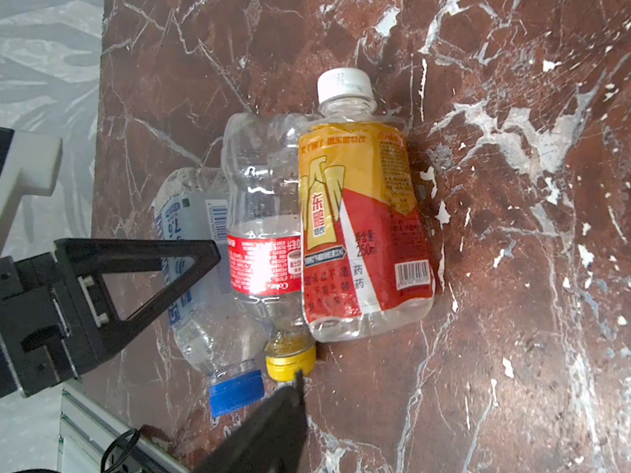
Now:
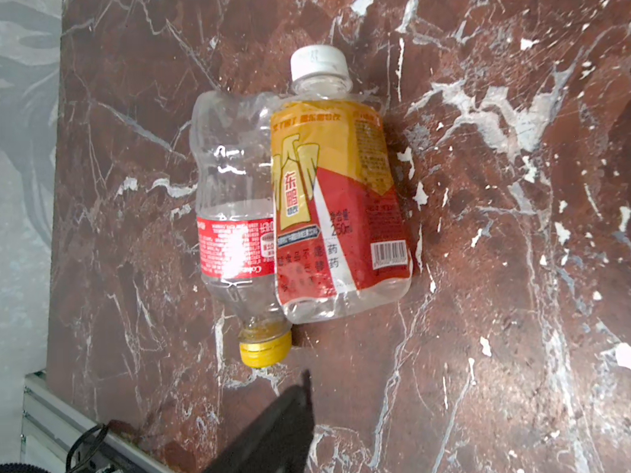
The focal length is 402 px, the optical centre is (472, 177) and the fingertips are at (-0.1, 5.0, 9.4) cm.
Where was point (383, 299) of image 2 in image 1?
[406, 318]
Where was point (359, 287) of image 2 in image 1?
[384, 307]
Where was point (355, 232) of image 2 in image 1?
[379, 253]
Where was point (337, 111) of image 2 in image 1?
[362, 133]
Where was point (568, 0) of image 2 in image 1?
[591, 23]
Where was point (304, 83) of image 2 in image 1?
[330, 105]
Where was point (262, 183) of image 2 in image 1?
[289, 202]
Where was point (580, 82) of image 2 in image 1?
[604, 104]
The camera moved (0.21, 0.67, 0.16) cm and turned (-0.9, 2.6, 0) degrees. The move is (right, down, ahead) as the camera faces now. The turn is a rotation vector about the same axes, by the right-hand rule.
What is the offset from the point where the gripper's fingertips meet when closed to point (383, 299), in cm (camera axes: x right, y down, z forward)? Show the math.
Same point in image 1: (406, 318)
Lens distortion: small, but non-square pixels can throw off triangulation
Estimated depth ≈ 19.4 cm
Right of the camera ≈ -4.3 cm
Down from the camera ≈ 5.5 cm
Offset = (right, down, depth) − fingertips = (-4.3, 5.5, 19.4) − (-0.1, 5.0, 9.4) = (-4.2, 0.5, 10.0) cm
Would closing now pinch that exact spot? no
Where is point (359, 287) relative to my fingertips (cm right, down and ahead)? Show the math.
Same point in image 1: (384, 307)
Lens distortion: small, but non-square pixels can throw off triangulation
Estimated depth ≈ 18.1 cm
Right of the camera ≈ -5.1 cm
Down from the camera ≈ 4.6 cm
Offset = (right, down, depth) − fingertips = (-5.1, 4.6, 18.1) − (-0.1, 5.0, 9.4) = (-5.0, -0.4, 8.7) cm
Would closing now pinch that exact spot? no
